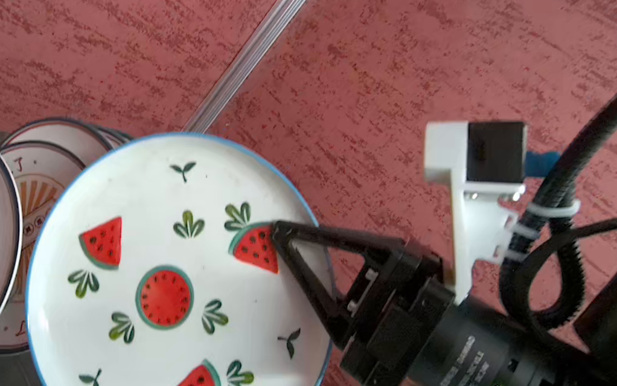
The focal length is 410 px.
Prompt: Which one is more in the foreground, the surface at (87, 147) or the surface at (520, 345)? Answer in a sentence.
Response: Checking the surface at (87, 147) against the surface at (520, 345), the one with less depth is the surface at (520, 345).

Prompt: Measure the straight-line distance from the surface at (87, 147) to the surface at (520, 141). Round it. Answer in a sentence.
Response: The segment joining the surface at (87, 147) and the surface at (520, 141) has a length of 32 centimetres.

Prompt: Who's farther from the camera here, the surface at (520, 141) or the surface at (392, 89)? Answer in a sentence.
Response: Of the two, the surface at (520, 141) and the surface at (392, 89), the farther is the surface at (392, 89).

